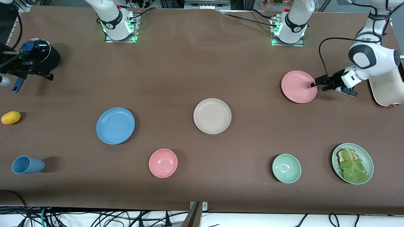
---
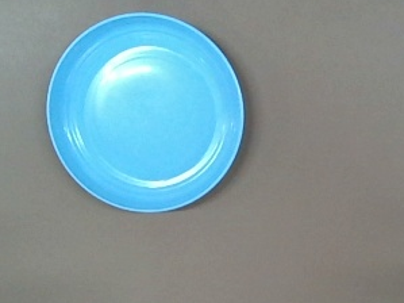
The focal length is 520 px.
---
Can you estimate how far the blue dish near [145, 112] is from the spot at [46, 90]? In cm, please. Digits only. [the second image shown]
10.8
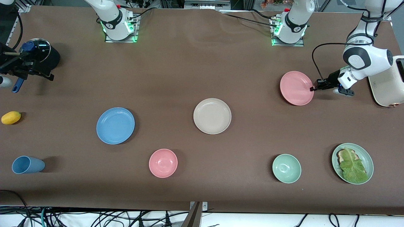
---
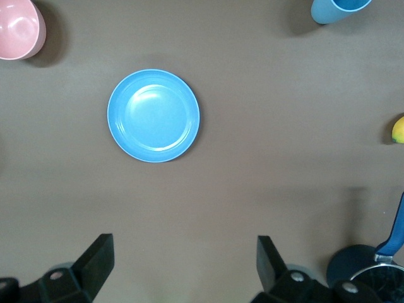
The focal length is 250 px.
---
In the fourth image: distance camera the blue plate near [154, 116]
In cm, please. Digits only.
54.3
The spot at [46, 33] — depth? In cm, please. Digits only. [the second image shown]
56.8
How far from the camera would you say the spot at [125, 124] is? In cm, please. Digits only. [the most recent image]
54.6
